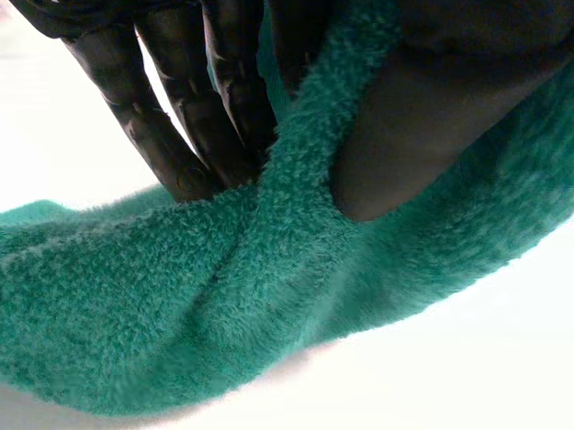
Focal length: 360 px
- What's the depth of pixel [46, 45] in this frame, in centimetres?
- The depth is 56.5 centimetres.
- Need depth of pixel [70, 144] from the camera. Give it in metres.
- Around 0.333 metres.
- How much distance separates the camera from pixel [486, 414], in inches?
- That's 8.6 inches.
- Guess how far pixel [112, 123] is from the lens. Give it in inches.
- The depth is 15.3 inches.
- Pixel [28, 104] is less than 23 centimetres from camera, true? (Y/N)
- N
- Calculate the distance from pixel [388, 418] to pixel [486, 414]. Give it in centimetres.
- Roughly 6.2 centimetres in a straight line.
